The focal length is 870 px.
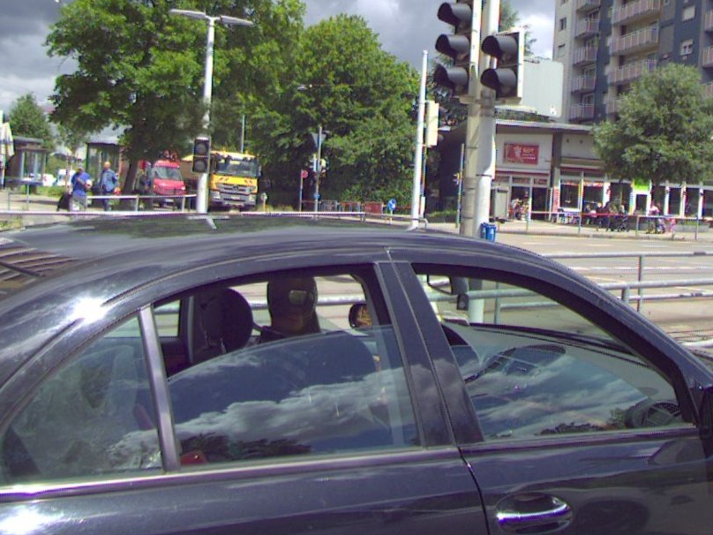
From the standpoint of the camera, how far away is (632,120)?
49017 millimetres

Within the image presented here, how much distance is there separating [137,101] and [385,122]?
31.1m

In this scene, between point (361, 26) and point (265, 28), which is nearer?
point (265, 28)

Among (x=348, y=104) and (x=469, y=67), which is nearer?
(x=469, y=67)

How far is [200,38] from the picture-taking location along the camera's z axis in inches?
1134

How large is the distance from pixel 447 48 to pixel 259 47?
23151 millimetres

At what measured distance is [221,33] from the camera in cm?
2914

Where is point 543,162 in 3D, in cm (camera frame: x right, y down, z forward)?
(1257, -683, 5874)

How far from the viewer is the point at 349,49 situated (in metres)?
68.0

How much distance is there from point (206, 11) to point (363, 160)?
30.4 meters

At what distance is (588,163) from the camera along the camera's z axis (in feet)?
194

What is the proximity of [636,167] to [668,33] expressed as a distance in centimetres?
2949

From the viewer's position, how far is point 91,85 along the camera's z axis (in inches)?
1196

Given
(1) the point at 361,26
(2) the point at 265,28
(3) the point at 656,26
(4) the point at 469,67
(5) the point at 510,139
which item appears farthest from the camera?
(3) the point at 656,26

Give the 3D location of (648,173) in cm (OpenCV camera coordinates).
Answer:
(1661, -520, 4987)

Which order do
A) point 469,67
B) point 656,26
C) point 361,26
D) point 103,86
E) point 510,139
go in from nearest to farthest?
point 469,67 < point 103,86 < point 510,139 < point 361,26 < point 656,26

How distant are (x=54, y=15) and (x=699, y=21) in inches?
2250

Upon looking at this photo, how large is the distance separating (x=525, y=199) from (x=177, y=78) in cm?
3603

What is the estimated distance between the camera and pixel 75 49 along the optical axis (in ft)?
100

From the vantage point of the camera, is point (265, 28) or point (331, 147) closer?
point (265, 28)

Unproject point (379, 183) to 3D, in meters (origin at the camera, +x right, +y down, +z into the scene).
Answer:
(1.53, -5.64, 59.77)

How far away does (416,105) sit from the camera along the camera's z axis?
1707 centimetres

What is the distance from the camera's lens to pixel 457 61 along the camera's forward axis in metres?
7.35
